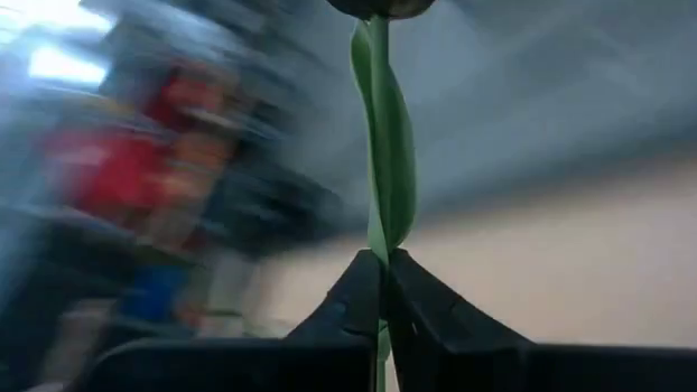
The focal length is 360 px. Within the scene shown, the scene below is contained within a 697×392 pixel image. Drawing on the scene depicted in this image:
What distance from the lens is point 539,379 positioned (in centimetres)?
3.5

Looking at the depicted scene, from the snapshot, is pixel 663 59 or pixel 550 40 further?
pixel 550 40

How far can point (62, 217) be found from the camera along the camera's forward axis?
2329 millimetres

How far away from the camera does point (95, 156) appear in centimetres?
247.3

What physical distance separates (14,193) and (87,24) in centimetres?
127.4

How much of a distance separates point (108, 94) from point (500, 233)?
300.4cm

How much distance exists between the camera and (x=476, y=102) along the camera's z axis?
5.780 ft

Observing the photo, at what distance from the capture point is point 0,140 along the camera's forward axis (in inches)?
89.97

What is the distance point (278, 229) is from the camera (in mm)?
2380

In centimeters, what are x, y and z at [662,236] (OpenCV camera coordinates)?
(20.6, 2.7, 23.4)

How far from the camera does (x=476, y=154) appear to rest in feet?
5.25

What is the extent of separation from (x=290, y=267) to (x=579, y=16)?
5.212 feet

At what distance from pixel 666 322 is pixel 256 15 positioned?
3.56 metres

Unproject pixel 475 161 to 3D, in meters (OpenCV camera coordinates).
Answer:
(0.556, -0.149, 1.584)

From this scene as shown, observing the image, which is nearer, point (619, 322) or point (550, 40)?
point (619, 322)

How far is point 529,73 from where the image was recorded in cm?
156.0

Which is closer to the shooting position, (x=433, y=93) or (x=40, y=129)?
(x=433, y=93)

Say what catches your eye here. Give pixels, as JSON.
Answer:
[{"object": "dark-headed flower", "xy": [380, 131]}]
